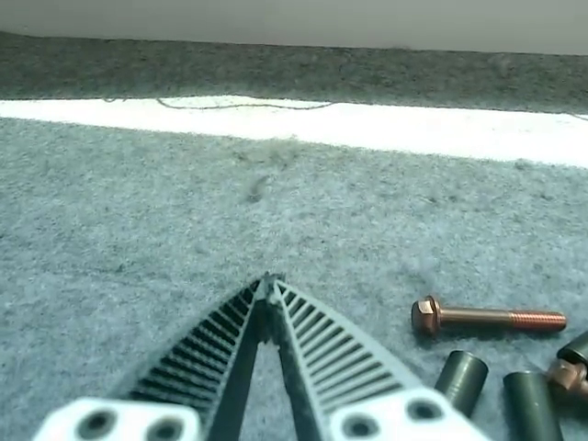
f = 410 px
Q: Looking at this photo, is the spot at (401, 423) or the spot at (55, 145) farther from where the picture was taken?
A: The spot at (55, 145)
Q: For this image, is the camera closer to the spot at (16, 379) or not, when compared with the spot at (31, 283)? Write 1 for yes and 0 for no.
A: 1
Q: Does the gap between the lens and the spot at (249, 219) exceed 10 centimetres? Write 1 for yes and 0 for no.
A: 1
